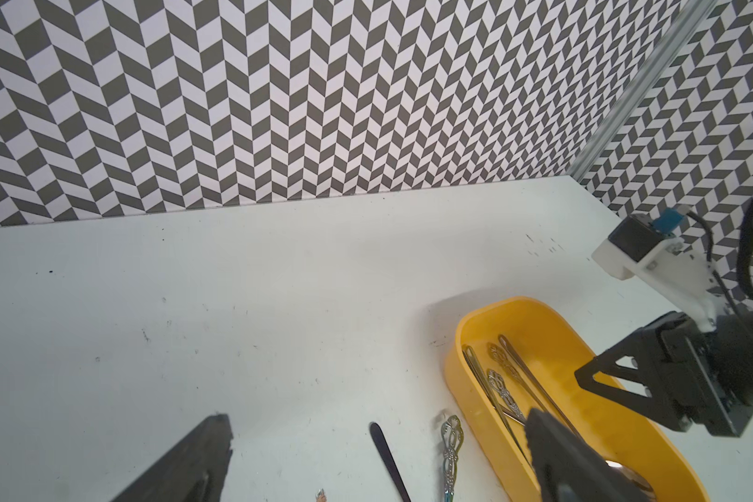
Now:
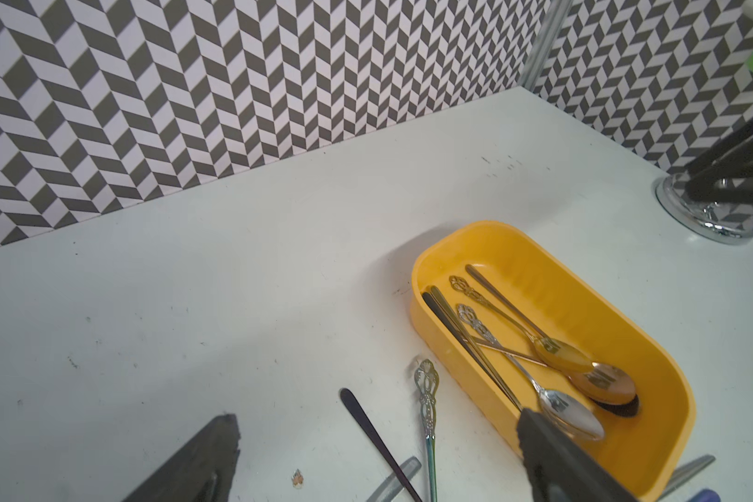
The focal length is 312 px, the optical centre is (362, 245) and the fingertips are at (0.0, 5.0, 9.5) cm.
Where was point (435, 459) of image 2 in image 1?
out of view
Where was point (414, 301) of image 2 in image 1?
[454, 356]
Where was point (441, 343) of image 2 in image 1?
[473, 402]
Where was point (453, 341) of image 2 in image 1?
[487, 403]
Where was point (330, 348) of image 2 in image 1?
[364, 380]
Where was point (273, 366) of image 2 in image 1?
[312, 384]
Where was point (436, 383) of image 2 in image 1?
[460, 441]
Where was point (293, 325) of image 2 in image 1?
[332, 350]
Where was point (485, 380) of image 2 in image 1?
[513, 448]
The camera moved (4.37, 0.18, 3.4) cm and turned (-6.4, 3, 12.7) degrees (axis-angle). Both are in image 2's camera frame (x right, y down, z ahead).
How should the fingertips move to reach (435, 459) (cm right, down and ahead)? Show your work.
In image 1: out of view, so can't triangulate
Depth by eye ≈ 27.4 cm
Right of the camera ≈ 6.3 cm
Down from the camera ≈ 17.6 cm
From the fingertips = (right, down, depth) - fingertips = (6.3, 17.6, 27.4) - (0.0, 5.0, 9.5) = (6.3, 12.6, 17.9) cm
If I closed now, would that point be between the fingertips? no
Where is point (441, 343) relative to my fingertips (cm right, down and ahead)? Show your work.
In image 1: (473, 402)
Lens distortion: small, but non-square pixels can throw off triangulation
Depth by eye ≈ 31.0 cm
Right of the camera ≈ 7.7 cm
Down from the camera ≈ 9.1 cm
From the fingertips = (right, down, depth) - fingertips = (7.7, 9.1, 31.0) - (0.0, 5.0, 9.5) = (7.7, 4.1, 21.5) cm
If I closed now, would that point be between the fingertips? no
